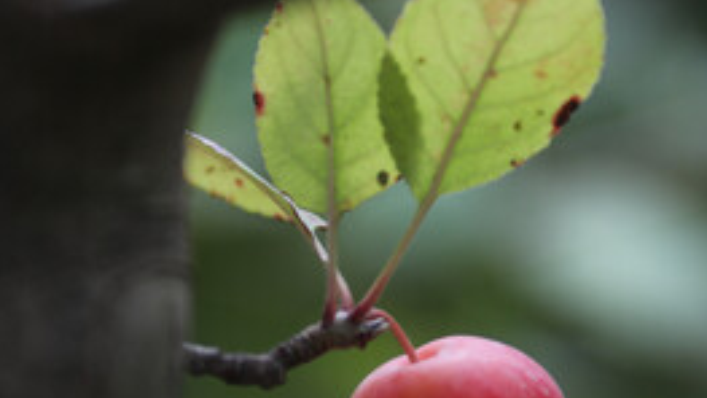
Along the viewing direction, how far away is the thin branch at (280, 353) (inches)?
The thin branch at (280, 353) sits about 11.2 in away.

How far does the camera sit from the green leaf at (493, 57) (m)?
Depth: 0.280 m.

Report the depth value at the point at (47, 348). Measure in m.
About 0.261 m.

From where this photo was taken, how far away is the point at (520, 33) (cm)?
Approximately 27.8 cm.

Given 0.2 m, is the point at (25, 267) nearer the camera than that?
no

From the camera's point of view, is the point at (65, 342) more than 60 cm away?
no

